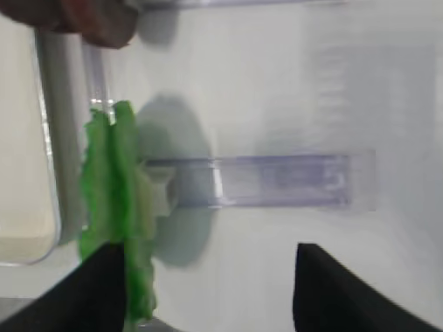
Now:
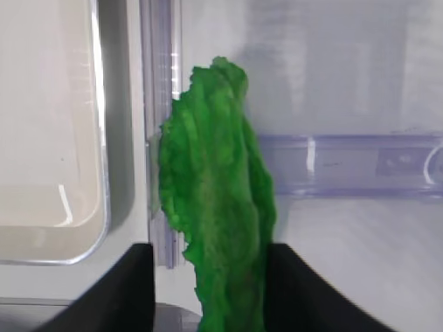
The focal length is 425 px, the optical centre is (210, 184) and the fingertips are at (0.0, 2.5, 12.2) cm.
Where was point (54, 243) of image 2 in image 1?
[1, 250]
